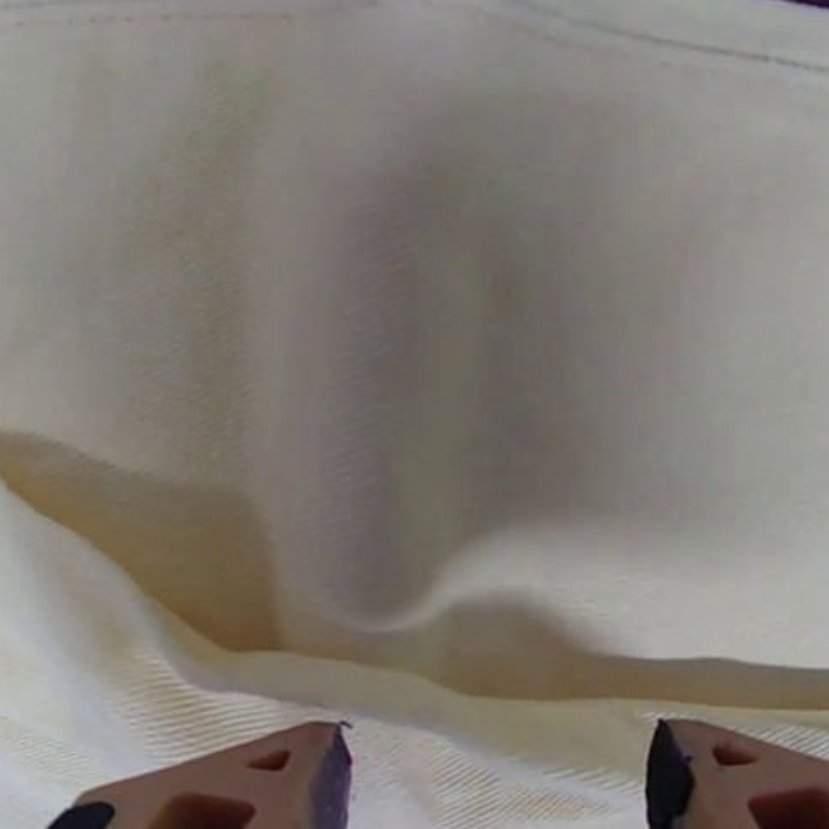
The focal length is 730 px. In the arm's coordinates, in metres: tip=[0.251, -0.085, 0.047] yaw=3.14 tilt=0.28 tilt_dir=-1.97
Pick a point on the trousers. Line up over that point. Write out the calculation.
Trousers: at (543, 328)
Spot straight below the gripper: (498, 610)
Error right in the image ≈ 0.007 m
Error up in the image ≈ 0.051 m
Image right, in the arm's axes = (cos(yaw), sin(yaw)) = (cos(3.14), sin(3.14)) = (-1.000, 0.002)
Image up, in the arm's axes = (-sin(yaw), cos(yaw)) = (-0.002, -1.000)
Move = error right × image right + error up × image up = 0.007 × (-1.000, 0.002) + 0.051 × (-0.002, -1.000) = (-0.007, -0.051) m
New position = tip + move = (0.251, -0.085) + (-0.007, -0.051) = (0.244, -0.136) m
Length of the move = √((-0.007)² + (-0.051)²) = 0.051 m
Lined up already (within 0.02 m)? 0.051 ≥ 0.02, so no
